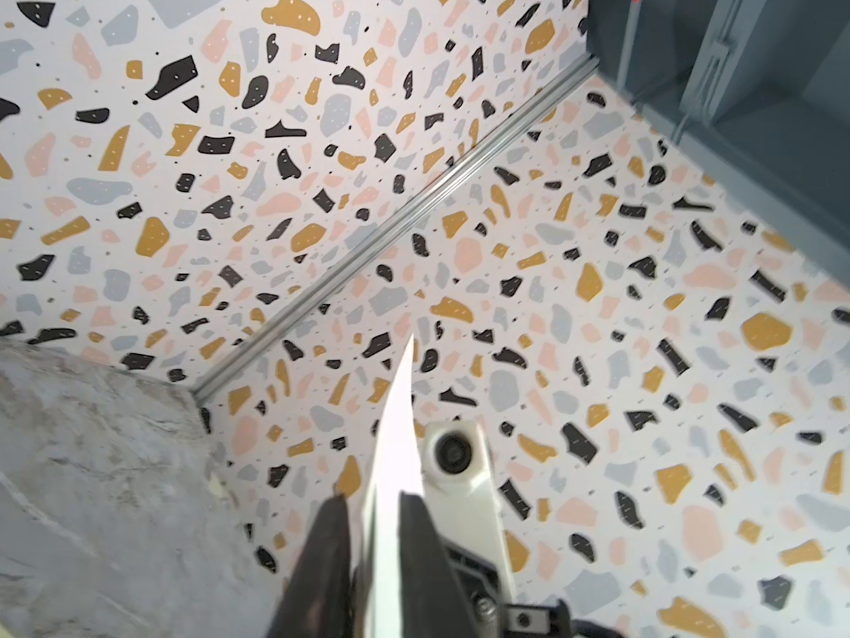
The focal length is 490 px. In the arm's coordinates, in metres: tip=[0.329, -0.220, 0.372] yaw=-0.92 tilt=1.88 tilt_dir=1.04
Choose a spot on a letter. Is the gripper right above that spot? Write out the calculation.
Letter: at (393, 455)
Going straight down, the gripper lands at: (371, 533)
Error right in the picture ≈ -0.004 m
Error up in the picture ≈ 0.014 m
Picture right, in the arm's axes = (cos(yaw), sin(yaw)) = (cos(-0.92), sin(-0.92)) = (0.606, -0.796)
Picture up, in the arm's axes = (-sin(yaw), cos(yaw)) = (0.796, 0.606)
Move = error right · picture right + error up · picture up = -0.004 · (0.606, -0.796) + 0.014 · (0.796, 0.606) = (0.009, 0.012) m
Goal = tip + move = (0.329, -0.220) + (0.009, 0.012) = (0.338, -0.208) m
Length of the move = √(0.009² + 0.012²) = 0.015 m
Lined up (within 0.02 m)? 0.015 < 0.02, so yes
